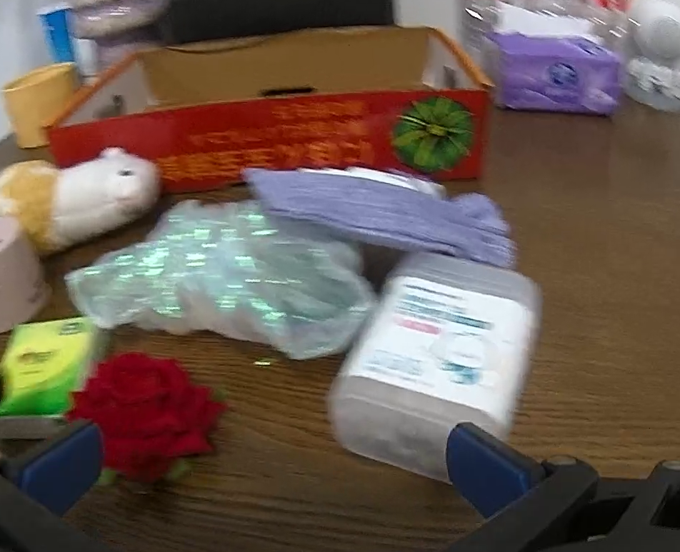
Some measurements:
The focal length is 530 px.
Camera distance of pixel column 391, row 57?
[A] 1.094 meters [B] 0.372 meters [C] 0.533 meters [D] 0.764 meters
C

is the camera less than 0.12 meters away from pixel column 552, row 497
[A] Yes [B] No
A

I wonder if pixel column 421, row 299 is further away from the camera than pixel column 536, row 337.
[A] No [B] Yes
A

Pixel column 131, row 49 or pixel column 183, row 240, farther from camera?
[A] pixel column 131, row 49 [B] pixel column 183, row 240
A

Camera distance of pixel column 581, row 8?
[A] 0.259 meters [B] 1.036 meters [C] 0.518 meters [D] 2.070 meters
C

